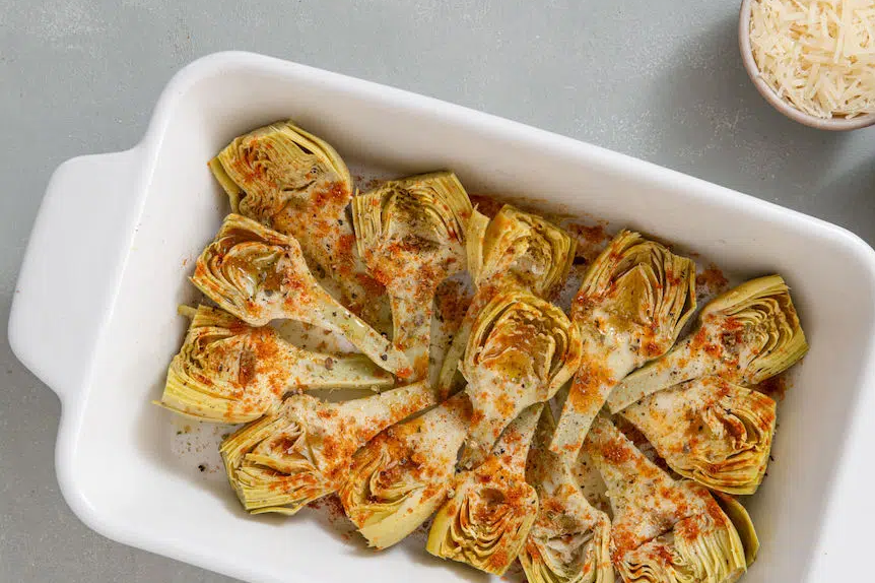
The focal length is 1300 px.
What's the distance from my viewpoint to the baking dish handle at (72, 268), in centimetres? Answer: 47.2 centimeters
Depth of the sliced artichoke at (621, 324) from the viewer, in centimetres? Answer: 51.5 centimeters
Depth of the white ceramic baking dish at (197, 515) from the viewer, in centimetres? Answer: 50.7 centimeters
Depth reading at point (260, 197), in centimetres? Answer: 51.8 centimeters
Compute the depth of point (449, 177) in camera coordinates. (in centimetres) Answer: 50.3 centimeters
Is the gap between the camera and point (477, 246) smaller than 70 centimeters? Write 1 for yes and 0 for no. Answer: 1
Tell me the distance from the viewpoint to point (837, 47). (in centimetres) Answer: 51.3 centimeters
